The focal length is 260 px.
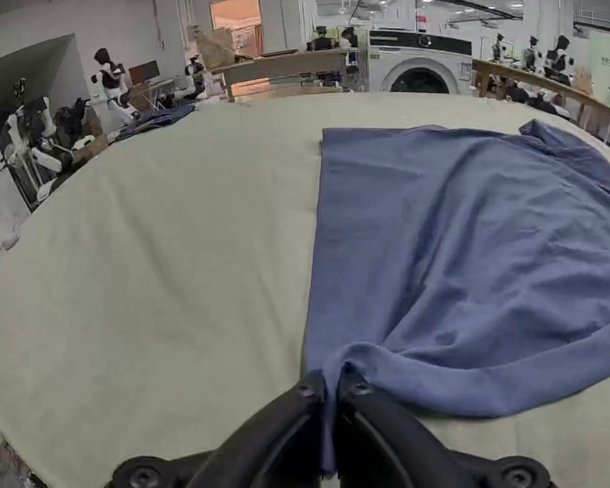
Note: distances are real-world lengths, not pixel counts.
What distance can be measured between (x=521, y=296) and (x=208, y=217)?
0.303 meters

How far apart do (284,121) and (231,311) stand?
0.506 metres

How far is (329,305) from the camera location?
176 millimetres

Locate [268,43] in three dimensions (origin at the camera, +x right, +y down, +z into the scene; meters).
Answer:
(-0.897, -4.467, 4.702)

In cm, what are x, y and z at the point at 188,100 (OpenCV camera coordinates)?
(-168.4, -204.8, 316.7)

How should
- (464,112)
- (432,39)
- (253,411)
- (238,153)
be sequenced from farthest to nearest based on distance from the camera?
(432,39), (464,112), (238,153), (253,411)

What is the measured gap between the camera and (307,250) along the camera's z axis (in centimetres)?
22.2

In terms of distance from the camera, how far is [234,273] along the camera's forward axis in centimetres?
21.1

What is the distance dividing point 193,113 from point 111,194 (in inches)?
24.94

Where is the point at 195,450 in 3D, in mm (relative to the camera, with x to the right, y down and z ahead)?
(-65, 116, 109)

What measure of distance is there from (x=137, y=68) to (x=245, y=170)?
5.360 meters

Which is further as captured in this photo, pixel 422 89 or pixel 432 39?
pixel 422 89

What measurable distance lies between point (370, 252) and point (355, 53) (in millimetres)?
1412

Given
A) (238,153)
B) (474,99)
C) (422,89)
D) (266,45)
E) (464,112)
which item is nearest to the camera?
(238,153)

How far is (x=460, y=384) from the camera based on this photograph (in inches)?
3.84

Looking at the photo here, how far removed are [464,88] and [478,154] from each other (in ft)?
4.053

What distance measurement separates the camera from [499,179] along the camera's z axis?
10.57 inches

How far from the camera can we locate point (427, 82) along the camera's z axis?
3.796 ft

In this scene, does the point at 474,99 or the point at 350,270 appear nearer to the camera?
the point at 350,270

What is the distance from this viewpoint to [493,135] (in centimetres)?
38.0

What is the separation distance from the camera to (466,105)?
67.1 centimetres

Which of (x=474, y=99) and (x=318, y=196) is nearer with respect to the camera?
(x=318, y=196)

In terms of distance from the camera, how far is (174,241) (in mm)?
256
